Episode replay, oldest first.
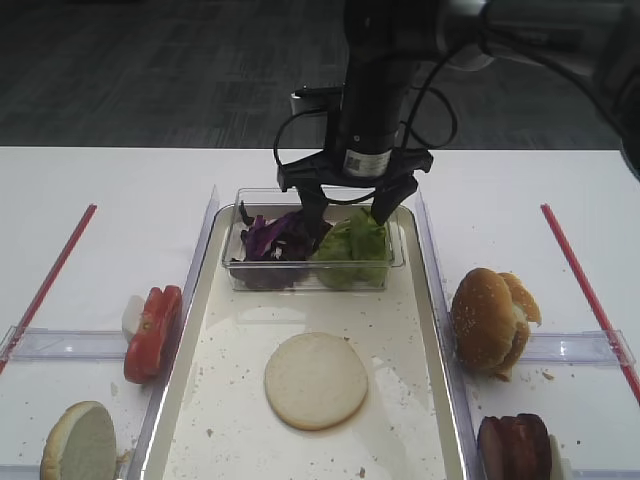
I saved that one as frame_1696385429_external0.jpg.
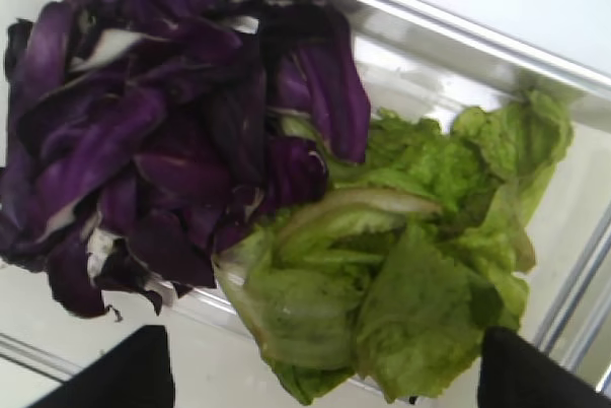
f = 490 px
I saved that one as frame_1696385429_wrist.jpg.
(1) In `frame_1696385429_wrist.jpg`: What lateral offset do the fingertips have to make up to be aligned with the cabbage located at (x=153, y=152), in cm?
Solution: 5.0 to the left
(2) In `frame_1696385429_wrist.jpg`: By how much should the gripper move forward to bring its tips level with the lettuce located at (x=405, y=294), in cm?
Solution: 2.7
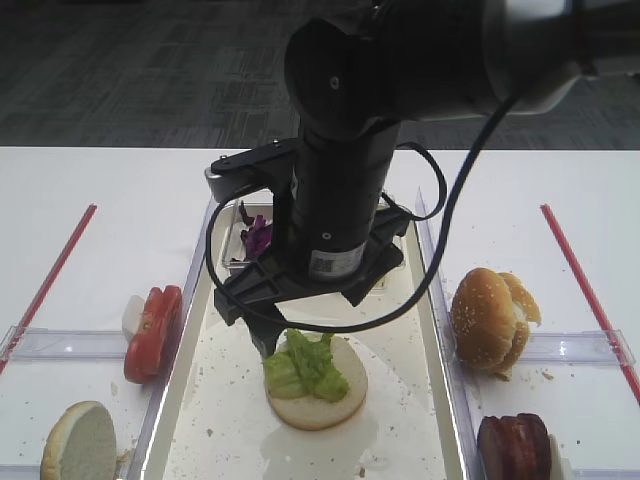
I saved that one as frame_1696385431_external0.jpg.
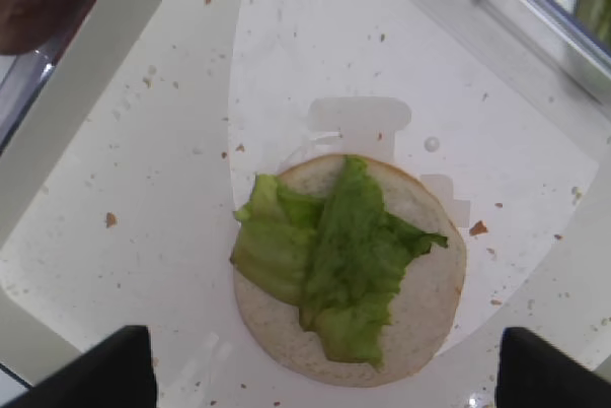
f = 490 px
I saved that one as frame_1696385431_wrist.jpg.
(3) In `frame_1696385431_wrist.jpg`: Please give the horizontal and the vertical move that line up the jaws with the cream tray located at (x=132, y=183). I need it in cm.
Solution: 8.2 to the left; 1.5 up
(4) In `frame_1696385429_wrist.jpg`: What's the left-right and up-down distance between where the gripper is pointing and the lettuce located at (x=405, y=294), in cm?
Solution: 2.3 to the right; 0.4 up
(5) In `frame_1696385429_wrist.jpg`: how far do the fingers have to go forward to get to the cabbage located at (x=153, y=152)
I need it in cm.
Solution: 4.4
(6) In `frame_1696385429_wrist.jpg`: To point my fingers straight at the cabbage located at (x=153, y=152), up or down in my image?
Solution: up
